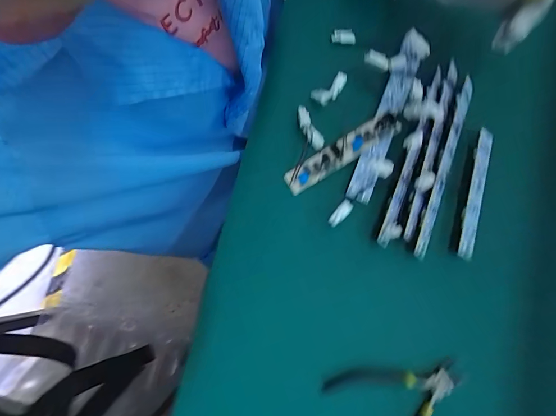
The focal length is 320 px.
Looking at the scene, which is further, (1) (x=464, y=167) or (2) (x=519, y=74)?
(2) (x=519, y=74)

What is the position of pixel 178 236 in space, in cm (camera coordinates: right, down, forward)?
(-14.0, 4.0, 45.0)

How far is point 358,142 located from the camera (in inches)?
13.26

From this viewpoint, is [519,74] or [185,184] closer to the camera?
[185,184]

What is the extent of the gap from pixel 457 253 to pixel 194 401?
1.320 ft

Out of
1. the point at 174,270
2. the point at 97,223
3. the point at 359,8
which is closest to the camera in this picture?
the point at 97,223

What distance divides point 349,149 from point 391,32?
0.503 feet

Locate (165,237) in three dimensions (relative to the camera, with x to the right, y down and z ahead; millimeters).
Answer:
(-153, 41, 438)

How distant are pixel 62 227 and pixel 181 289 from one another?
2.812 feet

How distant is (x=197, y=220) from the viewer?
0.445 meters

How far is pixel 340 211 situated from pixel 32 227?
25.5 centimetres

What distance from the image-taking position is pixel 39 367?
74.0 cm

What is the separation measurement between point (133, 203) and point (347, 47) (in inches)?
11.51

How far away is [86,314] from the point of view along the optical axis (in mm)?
780

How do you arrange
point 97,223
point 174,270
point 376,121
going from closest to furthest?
point 97,223 < point 376,121 < point 174,270

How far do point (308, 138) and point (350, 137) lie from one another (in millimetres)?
45

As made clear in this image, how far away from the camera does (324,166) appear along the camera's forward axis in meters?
0.336

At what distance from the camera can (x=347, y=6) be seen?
1.247ft

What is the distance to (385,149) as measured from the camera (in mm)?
340

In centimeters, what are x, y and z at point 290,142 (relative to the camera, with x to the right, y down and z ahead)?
(1.5, -8.2, 40.1)

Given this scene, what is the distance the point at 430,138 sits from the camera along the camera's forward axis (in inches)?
13.33

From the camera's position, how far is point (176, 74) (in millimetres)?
231

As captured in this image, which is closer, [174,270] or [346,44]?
[346,44]
